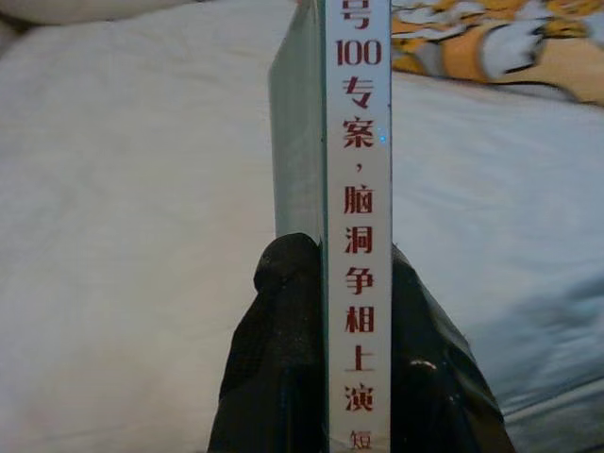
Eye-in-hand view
Q: Is the thin book at [358, 190] further back in the scene than point [117, 184]? Reply YES or NO.
A: NO
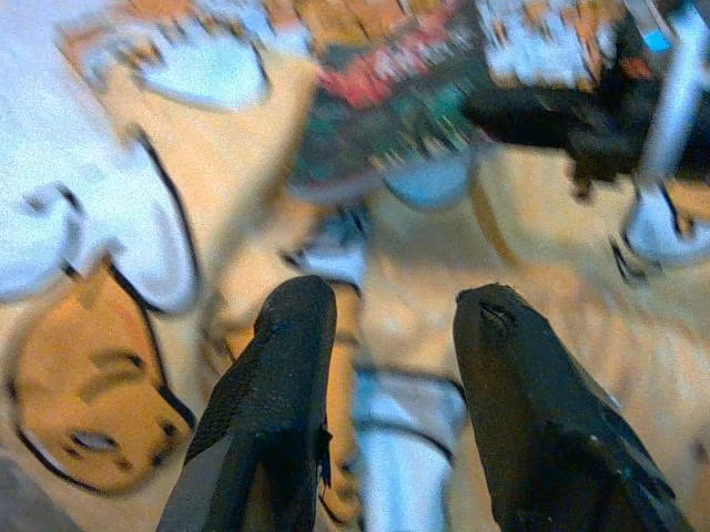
Q: Is the blurred book at [388, 123] further back in the scene than point [103, 98]? Reply YES or NO.
A: NO
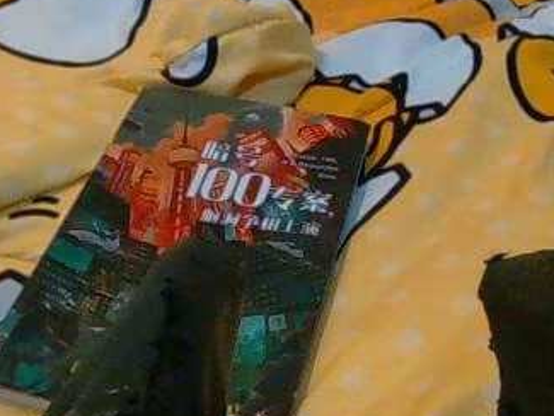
Q: Is the book at [149, 195] further back in the scene than point [91, 96]? Reply YES or NO.
A: NO
